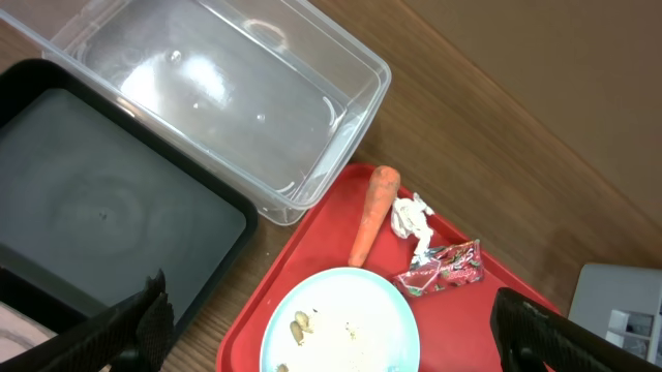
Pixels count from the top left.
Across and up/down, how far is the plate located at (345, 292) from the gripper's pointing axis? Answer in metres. Move the gripper 0.016m right and 0.207m down.
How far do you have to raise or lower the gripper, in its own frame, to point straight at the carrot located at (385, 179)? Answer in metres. Go 0.092m down.
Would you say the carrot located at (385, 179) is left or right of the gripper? Right, as far as I can tell.
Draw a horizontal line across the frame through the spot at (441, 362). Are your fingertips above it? Yes.
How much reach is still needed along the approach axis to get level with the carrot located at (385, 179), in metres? It's 0.286m.
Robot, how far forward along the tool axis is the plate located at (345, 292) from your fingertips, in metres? Around 0.223m forward.
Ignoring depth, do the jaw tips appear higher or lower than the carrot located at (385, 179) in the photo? In the photo, the jaw tips appear lower than the carrot located at (385, 179).
